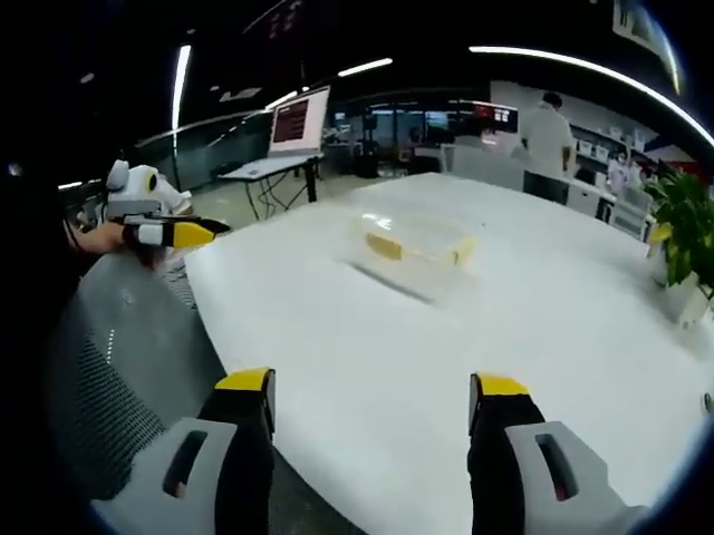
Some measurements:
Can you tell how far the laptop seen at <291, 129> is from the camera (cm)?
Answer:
Approx. 74cm.
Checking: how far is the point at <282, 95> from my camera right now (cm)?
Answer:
Approx. 411cm.
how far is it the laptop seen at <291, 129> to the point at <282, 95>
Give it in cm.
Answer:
Approx. 518cm.
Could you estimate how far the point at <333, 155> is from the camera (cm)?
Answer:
Approx. 493cm.
